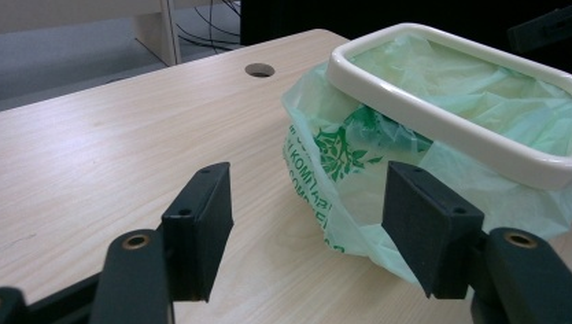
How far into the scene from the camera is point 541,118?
18.7 centimetres

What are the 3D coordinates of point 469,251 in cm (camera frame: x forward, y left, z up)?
(7.0, -4.4, -2.1)

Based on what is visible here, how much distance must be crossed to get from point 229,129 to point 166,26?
150.0 centimetres

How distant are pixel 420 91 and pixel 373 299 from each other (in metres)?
0.182

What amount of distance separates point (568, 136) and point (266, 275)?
220mm

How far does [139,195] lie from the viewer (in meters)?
0.286

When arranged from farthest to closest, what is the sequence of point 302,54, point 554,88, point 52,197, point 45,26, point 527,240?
point 45,26, point 302,54, point 52,197, point 554,88, point 527,240

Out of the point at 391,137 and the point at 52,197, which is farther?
the point at 52,197

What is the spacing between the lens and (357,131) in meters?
0.190

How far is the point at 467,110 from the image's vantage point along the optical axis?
25.2 cm

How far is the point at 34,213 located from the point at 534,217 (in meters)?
0.362

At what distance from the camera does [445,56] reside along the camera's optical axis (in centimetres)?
27.0

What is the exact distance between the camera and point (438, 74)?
10.55 inches

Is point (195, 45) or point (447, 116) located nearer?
point (447, 116)

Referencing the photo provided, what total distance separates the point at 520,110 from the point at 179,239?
10.48 inches

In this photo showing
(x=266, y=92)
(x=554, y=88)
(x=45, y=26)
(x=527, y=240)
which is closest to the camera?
(x=527, y=240)

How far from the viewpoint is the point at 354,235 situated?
6.31 inches

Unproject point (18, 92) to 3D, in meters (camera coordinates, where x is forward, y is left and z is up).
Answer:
(1.436, 1.306, 0.339)

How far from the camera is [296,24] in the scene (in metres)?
1.539

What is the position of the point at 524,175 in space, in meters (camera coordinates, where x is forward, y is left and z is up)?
(0.143, -0.115, -0.006)

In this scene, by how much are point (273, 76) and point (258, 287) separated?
0.345m

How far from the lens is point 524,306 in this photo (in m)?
0.049
